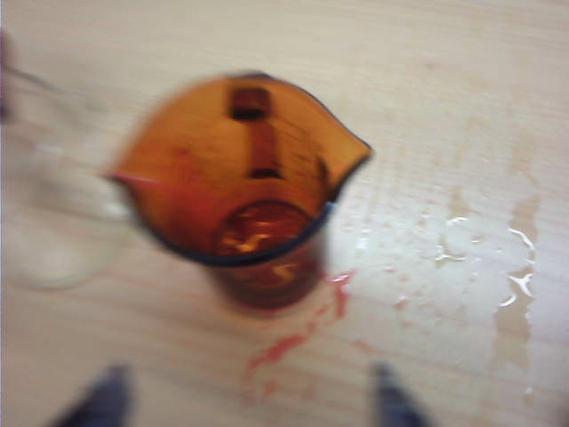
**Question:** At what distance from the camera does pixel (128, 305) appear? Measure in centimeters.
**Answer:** Approximately 16.2 centimeters

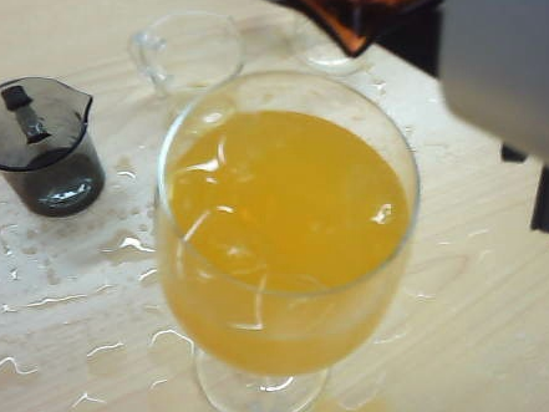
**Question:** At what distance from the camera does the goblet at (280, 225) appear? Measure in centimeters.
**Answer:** Approximately 15.0 centimeters

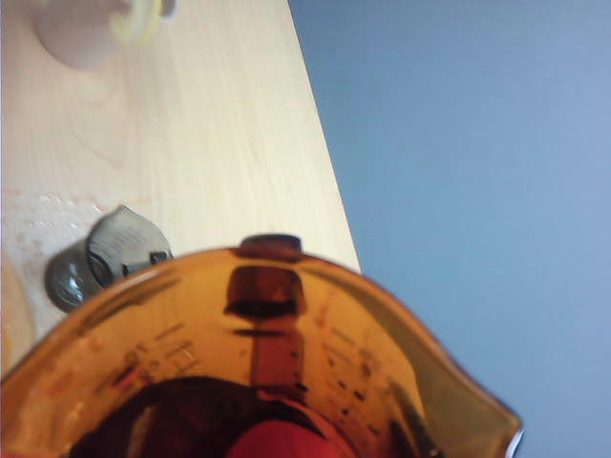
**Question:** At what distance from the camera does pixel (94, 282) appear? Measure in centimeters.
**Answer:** Approximately 26.1 centimeters

